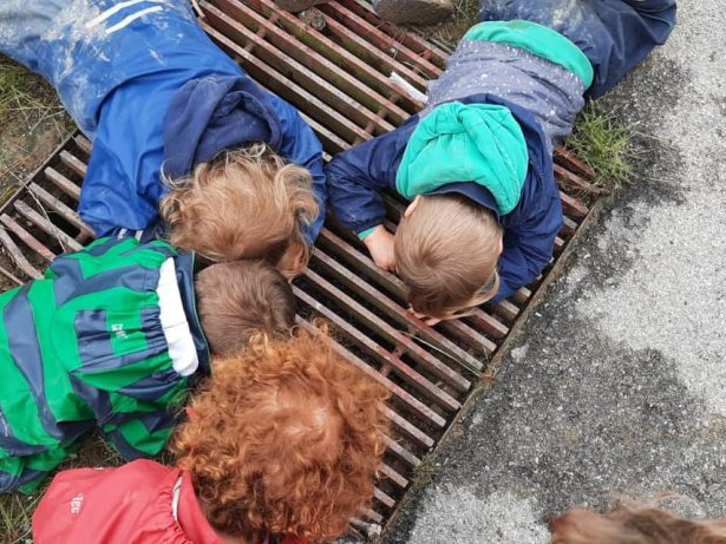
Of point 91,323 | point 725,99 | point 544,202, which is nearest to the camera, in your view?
point 91,323

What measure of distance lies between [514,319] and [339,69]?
101 centimetres

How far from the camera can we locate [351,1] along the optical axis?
285 centimetres

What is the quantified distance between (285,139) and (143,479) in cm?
104

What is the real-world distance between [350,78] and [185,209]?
2.82 ft

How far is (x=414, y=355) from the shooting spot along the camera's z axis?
2600 millimetres

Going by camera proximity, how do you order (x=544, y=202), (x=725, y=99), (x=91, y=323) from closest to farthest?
(x=91, y=323)
(x=544, y=202)
(x=725, y=99)

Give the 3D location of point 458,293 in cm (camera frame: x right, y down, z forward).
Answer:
(26, 6, 224)

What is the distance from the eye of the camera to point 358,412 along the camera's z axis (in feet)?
6.20

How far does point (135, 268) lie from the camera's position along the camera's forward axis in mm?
2057

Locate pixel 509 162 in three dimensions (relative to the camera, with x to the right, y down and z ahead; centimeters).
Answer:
(39, -30, 227)

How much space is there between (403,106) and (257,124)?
2.29ft

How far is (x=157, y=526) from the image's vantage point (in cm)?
183

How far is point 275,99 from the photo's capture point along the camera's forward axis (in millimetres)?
2470

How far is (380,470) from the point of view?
98.1 inches

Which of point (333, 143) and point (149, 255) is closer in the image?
point (149, 255)

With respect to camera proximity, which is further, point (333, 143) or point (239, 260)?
point (333, 143)

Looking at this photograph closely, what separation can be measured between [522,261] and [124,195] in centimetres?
119

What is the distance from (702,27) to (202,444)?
2236 millimetres

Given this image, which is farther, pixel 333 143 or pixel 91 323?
pixel 333 143

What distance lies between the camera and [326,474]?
70.7 inches

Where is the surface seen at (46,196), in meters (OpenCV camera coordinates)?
(-1.02, -0.24, 2.63)

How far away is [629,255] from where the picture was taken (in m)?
2.75
